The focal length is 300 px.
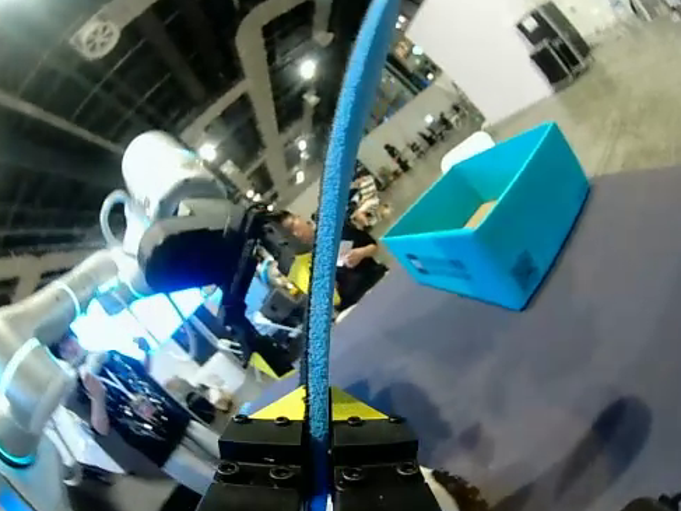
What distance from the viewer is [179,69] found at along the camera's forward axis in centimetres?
445.1

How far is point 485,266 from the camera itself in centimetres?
36.1

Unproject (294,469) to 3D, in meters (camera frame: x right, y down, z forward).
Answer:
(-0.011, 0.056, 0.062)

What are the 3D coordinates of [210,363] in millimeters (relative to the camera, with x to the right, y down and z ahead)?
(-2011, 1654, 4030)

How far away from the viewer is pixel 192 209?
24.0 centimetres

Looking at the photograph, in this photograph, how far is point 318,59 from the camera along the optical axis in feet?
21.414

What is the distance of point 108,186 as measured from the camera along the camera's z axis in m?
4.988

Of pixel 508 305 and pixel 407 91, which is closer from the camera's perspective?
pixel 508 305

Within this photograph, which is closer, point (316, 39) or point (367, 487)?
point (367, 487)

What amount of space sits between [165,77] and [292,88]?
348.4 centimetres

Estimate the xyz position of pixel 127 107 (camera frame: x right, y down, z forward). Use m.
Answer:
(-4.113, -3.093, 4.176)

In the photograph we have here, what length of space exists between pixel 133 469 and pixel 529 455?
121.73 inches

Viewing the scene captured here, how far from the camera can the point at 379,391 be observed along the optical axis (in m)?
0.459

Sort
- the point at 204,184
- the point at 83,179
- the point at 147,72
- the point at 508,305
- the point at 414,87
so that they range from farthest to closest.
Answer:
1. the point at 414,87
2. the point at 83,179
3. the point at 147,72
4. the point at 508,305
5. the point at 204,184

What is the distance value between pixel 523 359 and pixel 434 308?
26.1 cm

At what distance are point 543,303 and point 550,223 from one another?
0.122 m

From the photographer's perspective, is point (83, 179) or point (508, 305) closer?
point (508, 305)

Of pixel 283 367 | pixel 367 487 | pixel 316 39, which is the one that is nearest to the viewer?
pixel 367 487

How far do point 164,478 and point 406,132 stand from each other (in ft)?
27.217

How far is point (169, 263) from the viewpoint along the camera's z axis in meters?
0.214

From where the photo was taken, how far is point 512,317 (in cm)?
35.7

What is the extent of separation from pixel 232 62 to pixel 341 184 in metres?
7.155

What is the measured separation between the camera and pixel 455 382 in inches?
13.71
